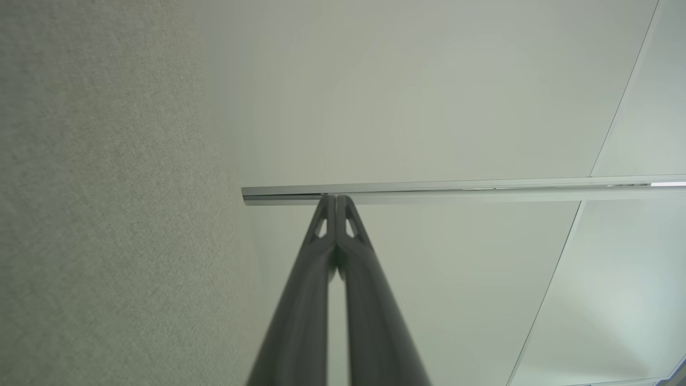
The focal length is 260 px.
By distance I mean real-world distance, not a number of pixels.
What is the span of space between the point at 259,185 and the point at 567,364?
4.204 feet

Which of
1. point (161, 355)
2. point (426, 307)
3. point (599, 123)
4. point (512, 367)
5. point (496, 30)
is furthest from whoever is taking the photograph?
point (512, 367)

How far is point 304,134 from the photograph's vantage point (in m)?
0.684

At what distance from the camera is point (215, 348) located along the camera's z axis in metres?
0.301

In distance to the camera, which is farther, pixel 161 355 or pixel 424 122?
pixel 424 122

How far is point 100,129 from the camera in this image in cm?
17.1

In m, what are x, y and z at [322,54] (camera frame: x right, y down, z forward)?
(-0.046, -0.303, 0.602)

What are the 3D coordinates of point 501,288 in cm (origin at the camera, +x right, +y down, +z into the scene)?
(50.5, 32.4, 82.4)

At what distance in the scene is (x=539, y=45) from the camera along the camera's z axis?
0.581m

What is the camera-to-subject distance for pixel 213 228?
0.313 meters

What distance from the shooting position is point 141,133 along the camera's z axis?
207 millimetres

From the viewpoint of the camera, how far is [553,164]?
684 mm

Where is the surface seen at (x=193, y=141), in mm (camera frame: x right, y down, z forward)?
(-160, -48, 283)

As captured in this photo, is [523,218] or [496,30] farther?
[523,218]

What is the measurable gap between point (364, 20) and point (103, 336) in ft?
2.130

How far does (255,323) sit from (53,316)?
0.343 metres

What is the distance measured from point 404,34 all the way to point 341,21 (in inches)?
5.63

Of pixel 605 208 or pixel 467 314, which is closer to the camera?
pixel 605 208

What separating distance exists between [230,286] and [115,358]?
0.181 m

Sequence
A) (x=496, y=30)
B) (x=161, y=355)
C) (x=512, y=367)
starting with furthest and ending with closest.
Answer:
(x=512, y=367) → (x=496, y=30) → (x=161, y=355)

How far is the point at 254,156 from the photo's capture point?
0.711 metres

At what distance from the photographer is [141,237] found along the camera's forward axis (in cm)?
20.2

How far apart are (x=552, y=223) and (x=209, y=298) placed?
0.849 metres
